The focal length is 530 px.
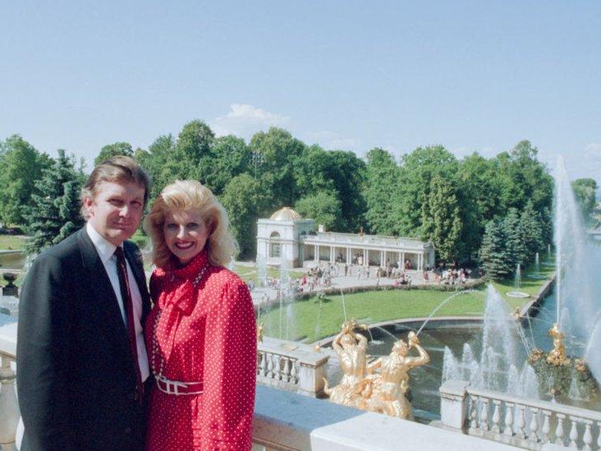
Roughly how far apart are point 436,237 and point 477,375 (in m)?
27.9

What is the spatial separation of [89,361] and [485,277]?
45.3 meters

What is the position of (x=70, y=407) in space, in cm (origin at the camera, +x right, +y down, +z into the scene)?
(-99, 78, 224)

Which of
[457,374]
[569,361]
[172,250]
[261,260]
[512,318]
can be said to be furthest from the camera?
[261,260]

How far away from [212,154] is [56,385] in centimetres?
6177

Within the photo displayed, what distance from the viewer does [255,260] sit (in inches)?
2039

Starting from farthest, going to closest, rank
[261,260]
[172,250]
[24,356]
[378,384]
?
[261,260] → [378,384] → [172,250] → [24,356]

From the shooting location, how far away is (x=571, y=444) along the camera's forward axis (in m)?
9.07

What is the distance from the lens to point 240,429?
223cm

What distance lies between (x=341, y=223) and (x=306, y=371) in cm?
4875

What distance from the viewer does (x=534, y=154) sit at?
6998 centimetres

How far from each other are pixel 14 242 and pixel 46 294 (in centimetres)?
5912

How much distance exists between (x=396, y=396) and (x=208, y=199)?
7199 millimetres

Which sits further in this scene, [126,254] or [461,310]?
[461,310]

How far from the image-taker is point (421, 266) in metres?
47.4

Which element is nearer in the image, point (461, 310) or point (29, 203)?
point (461, 310)

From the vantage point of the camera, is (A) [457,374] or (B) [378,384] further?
(A) [457,374]

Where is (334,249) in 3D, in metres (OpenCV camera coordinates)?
(3.22, 2.27, 51.49)

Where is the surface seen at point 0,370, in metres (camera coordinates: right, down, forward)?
(-1.96, 0.95, 3.37)

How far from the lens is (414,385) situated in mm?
18460

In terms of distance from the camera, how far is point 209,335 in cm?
231

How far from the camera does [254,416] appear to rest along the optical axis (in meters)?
2.41

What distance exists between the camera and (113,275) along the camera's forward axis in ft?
8.20
